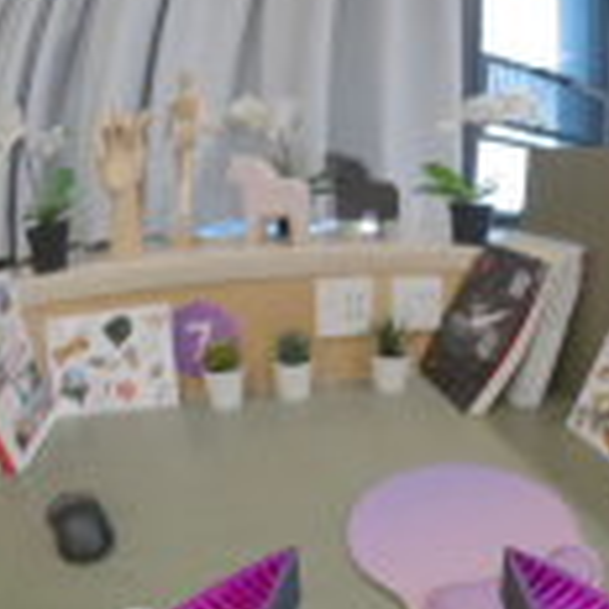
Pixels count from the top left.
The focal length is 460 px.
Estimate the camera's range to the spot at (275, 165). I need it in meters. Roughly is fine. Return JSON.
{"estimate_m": 0.95}

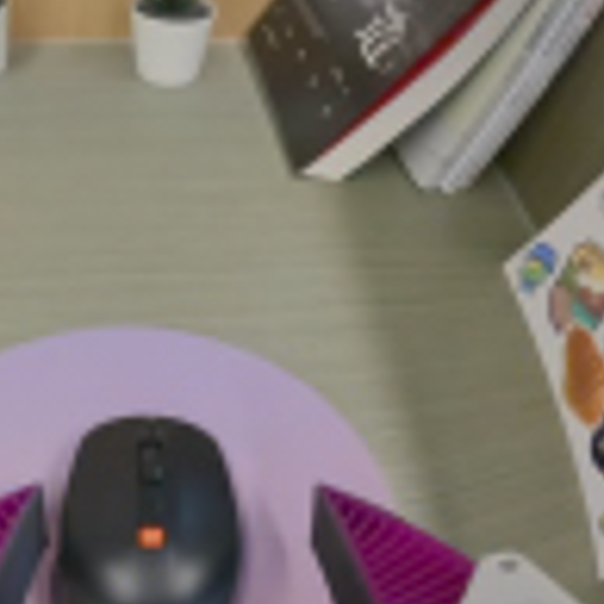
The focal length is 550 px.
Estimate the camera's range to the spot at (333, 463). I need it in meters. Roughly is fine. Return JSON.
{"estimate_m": 0.24}

